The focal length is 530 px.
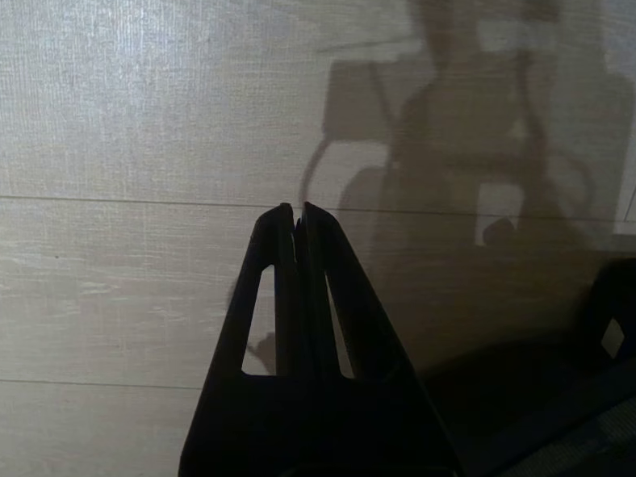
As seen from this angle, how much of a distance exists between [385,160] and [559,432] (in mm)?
226

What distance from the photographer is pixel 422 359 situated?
0.52 m

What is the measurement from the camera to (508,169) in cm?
45.1

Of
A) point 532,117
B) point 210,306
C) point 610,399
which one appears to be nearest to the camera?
point 610,399

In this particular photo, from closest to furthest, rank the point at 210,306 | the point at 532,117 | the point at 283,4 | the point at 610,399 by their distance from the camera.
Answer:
1. the point at 610,399
2. the point at 283,4
3. the point at 532,117
4. the point at 210,306

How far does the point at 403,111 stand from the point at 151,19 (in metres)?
0.20

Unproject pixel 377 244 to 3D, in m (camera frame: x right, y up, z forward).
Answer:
(0.050, -0.005, 0.465)

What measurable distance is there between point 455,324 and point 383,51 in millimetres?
254

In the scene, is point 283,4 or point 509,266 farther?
point 509,266

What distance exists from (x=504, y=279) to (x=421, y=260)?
0.257 feet

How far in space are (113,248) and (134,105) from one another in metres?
0.13

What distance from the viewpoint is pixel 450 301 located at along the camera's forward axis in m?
0.50

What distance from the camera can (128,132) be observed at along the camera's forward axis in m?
0.40

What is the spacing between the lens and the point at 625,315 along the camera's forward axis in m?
0.46

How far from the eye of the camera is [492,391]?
47.3 centimetres

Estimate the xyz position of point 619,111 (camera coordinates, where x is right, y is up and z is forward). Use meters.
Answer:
(0.231, 0.098, 0.441)

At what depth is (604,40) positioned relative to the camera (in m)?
0.42

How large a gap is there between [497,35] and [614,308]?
0.25m

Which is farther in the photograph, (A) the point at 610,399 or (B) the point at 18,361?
(B) the point at 18,361

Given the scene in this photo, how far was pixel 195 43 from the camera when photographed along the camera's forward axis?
1.260 feet

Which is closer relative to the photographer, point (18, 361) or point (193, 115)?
point (193, 115)

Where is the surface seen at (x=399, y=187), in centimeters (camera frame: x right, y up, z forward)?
(6.5, 4.2, 44.7)

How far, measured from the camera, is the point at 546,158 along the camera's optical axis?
0.45 m
